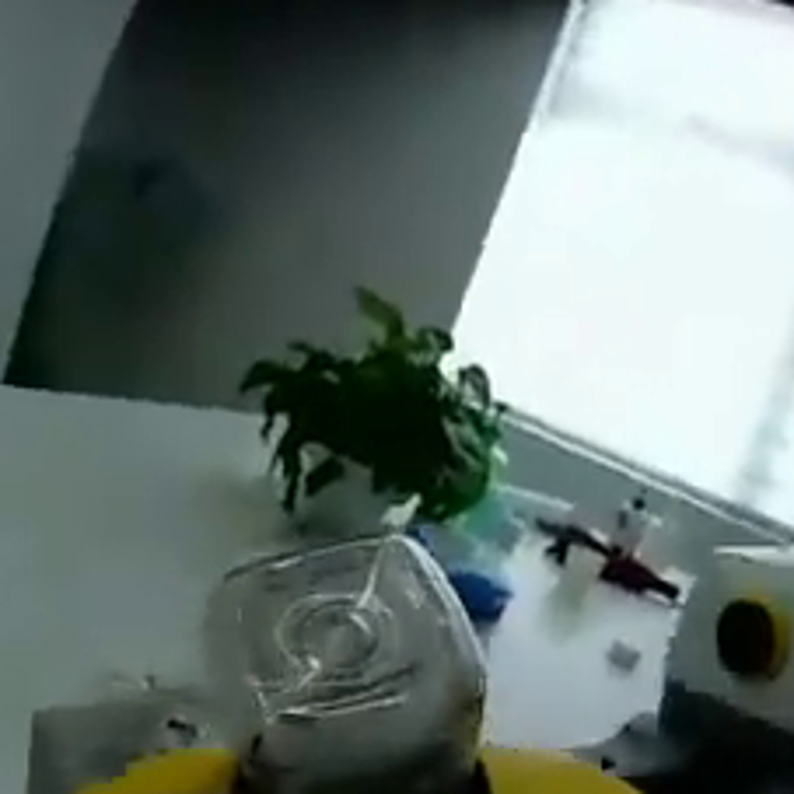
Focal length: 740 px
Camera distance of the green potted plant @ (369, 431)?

41.4 inches from the camera.

